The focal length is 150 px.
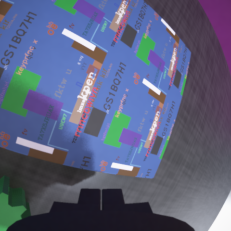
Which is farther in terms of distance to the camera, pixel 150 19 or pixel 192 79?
pixel 192 79

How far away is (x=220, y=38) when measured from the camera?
359mm

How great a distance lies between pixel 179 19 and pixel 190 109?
4.37 inches

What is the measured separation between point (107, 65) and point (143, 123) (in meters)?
0.051

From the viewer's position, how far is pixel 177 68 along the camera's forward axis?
13.3cm

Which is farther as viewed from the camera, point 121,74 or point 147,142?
point 147,142

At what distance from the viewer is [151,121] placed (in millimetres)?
120

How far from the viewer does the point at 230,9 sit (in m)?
0.249

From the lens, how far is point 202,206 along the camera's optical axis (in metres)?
0.321

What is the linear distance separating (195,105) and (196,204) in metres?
0.252

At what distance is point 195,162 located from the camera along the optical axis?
0.688 feet

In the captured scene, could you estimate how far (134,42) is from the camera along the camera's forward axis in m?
0.101

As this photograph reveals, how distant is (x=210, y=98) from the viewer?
0.690ft

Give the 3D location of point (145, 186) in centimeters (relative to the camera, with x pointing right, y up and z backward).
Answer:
(3.3, -7.5, -14.5)

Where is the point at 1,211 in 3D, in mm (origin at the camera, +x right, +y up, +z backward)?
(-61, -54, -54)

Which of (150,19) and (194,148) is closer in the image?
(150,19)

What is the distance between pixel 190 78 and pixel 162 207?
0.576 feet
